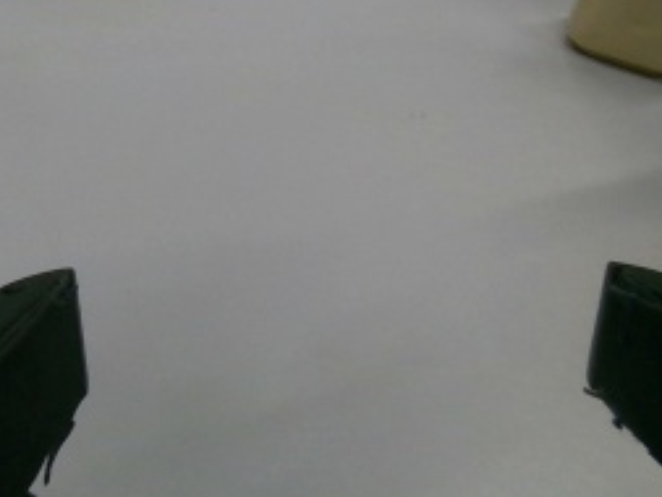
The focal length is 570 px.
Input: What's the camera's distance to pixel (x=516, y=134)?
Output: In this image, the depth of pixel (x=516, y=134) is roughly 12.3 in.
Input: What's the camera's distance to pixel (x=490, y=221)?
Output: In this image, the depth of pixel (x=490, y=221) is roughly 10.1 in.
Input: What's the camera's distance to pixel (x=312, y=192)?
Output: In this image, the depth of pixel (x=312, y=192) is roughly 9.7 in.
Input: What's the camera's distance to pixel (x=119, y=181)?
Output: In this image, the depth of pixel (x=119, y=181) is roughly 9.0 in.
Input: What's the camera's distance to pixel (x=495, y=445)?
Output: In this image, the depth of pixel (x=495, y=445) is roughly 7.0 in.
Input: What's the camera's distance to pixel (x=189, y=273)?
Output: In this image, the depth of pixel (x=189, y=273) is roughly 8.0 in.
